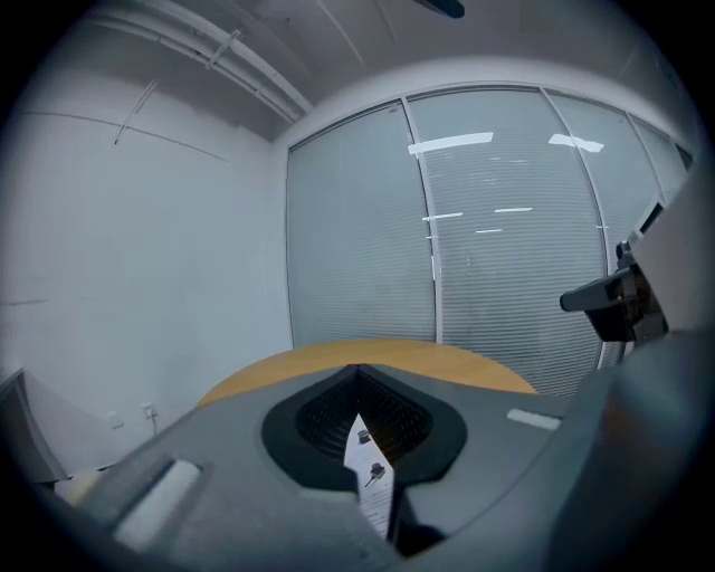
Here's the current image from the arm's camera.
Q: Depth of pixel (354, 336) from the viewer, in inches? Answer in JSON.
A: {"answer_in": 42.3}
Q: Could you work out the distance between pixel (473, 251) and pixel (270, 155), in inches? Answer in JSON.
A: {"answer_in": 78.0}
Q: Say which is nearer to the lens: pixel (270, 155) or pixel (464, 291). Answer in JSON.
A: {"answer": "pixel (464, 291)"}
